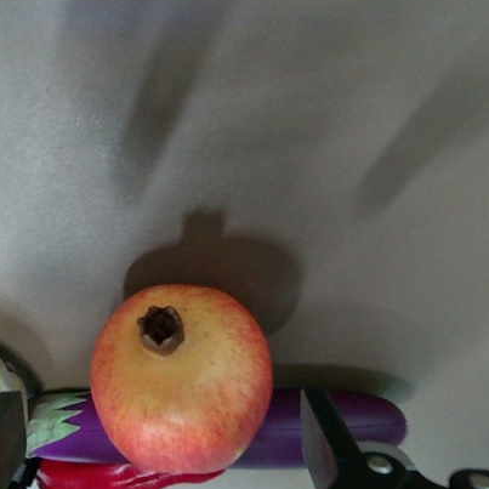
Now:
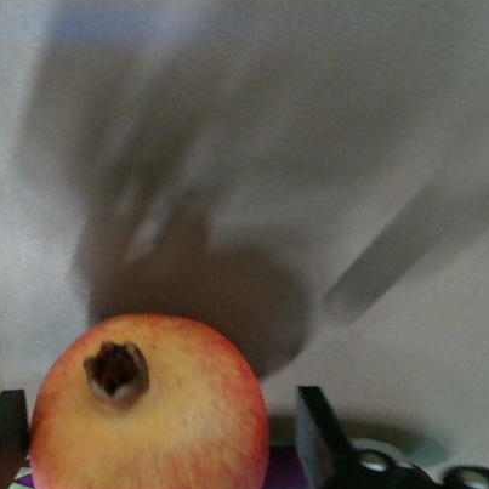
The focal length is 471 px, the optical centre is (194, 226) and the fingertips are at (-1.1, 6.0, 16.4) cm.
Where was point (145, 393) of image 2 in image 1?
[182, 342]
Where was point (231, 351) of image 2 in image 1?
[242, 311]
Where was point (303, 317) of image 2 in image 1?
[298, 284]
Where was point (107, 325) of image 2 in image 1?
[146, 293]
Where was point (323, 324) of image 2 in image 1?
[314, 289]
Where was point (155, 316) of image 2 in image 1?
[184, 285]
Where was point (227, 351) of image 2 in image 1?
[239, 311]
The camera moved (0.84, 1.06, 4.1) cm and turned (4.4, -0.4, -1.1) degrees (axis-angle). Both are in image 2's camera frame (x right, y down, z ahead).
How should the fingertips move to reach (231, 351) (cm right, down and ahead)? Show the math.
Same point in image 1: (242, 311)
Lens distortion: small
Without the rotation = (242, 311) rotated by (-4.4, 0.4, 1.1) degrees = (244, 350)
Parallax in x = 244 − 231 = 13 px
Pixels from centre = 244 − 194 = 50 px
Depth = (focal length × move right − pixels from centre × move ahead) / parallax = (471 × 0.84 − 50 × 4.1) / 13 = (395.64 − 205) / 13 = 190.64 / 13 = 14.7 cm
Right of the camera = (x − centre x) × depth / focal length = (231 − 194) × 14.7 / 471 = 1.2 cm
Down from the camera = (y − centre y) × depth / focal length = (351 − 226) × 14.7 / 471 = 3.9 cm
From the fingertips = (right, down, depth) − fingertips = (1.2, 3.9, 14.7) − (-1.1, 6.0, 16.4) = (2.3, -2.1, -1.7) cm
Between the fingers? no
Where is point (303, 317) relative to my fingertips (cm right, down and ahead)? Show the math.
Same point in image 1: (298, 284)
Lens distortion: small
Without the rotation = (298, 284) rotated by (-4.4, 0.4, 1.1) degrees = (301, 323)
Parallax in y = 323 − 317 = 6 px, too small to triangulate
Estimated depth ≈ 16.4 cm
Right of the camera = (x − centre x) × depth / focal length = (303 − 194) × 16.4 / 471 = 3.8 cm
Down from the camera = (y − centre y) × depth / focal length = (317 − 226) × 16.4 / 471 = 3.2 cm
From the fingertips = (right, down, depth) − fingertips = (3.8, 3.2, 16.4) − (-1.1, 6.0, 16.4) = (4.9, -2.8, 0.0) cm
Between the fingers? no
